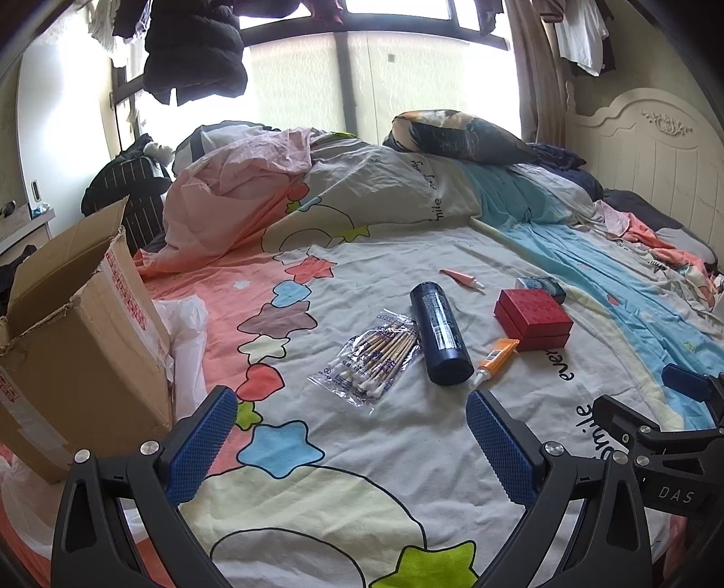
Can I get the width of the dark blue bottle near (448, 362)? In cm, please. Just about 3.8 cm.
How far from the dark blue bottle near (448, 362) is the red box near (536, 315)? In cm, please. approx 11.6 cm
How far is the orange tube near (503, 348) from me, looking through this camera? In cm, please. The depth is 23.9 cm.
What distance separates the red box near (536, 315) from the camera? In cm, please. Looks like 23.7 cm.
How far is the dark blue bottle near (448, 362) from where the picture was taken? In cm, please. About 21.5 cm from the camera.
